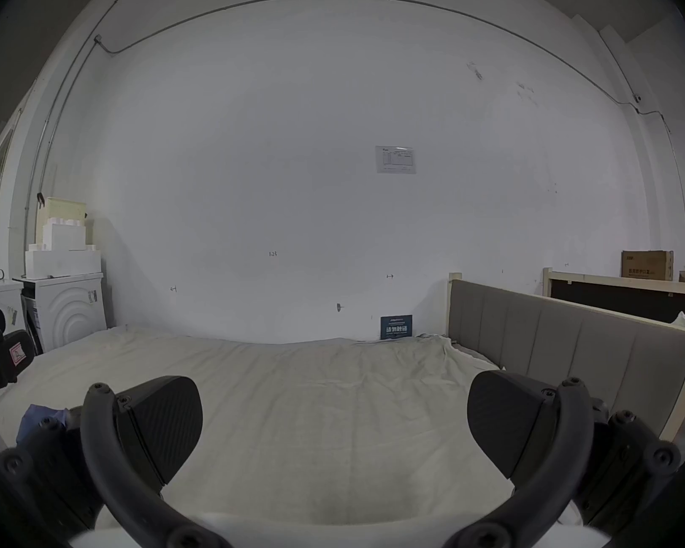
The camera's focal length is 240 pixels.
Kindly provide the distance between the point at column 318, row 88 and the point at column 302, row 165. [cm]
=> 53.0 cm.
how far the point at column 537, row 348 from the point at column 276, row 88
[cm]
=> 175.6 cm.
How far away does the point at column 318, row 88 sit from the point where this was shot? [cm]
=> 113.8 cm.
How far is the point at column 302, row 165 from me, looking through this camera? [cm]
=> 117.8 cm.
